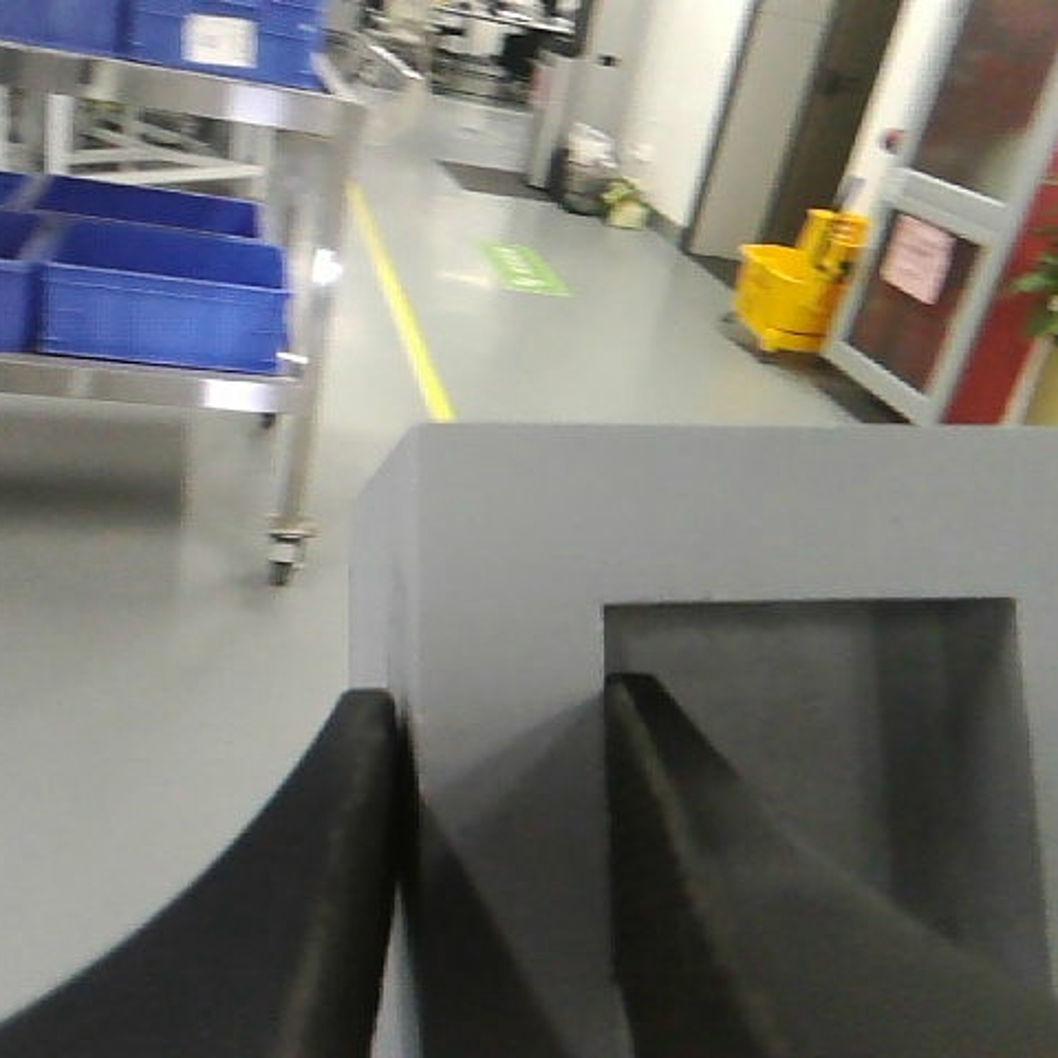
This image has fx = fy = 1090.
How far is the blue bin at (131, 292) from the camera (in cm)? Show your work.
Actual size ≈ 39.3 cm
Opposite edges: (45, 285), (284, 307)
Apparent size = √((284 - 45)² + (307 - 285)²) = 240 px
Depth = focal length × actual size / apparent size = 1090 × 39.3 / 240 = 178.5 cm
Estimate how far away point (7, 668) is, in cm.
170.6
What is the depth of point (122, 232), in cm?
209.9
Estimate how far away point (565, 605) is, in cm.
11.6
